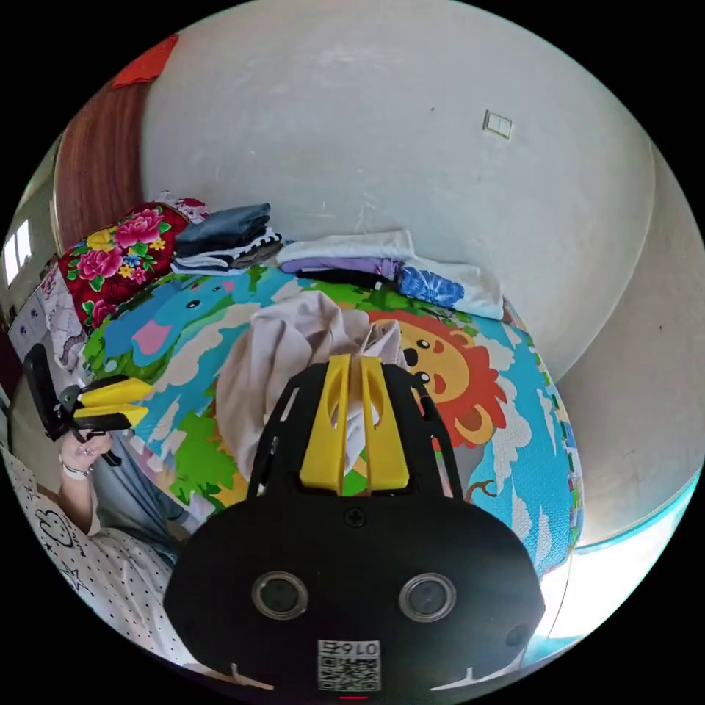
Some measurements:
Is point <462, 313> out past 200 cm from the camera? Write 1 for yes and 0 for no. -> 0
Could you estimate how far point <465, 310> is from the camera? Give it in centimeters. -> 77.7 cm
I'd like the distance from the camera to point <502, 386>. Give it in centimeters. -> 51.8 cm
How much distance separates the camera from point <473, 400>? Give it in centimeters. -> 47.7 cm
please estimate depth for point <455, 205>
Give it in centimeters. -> 82.4 cm
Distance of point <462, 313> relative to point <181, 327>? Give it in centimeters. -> 107.3 cm
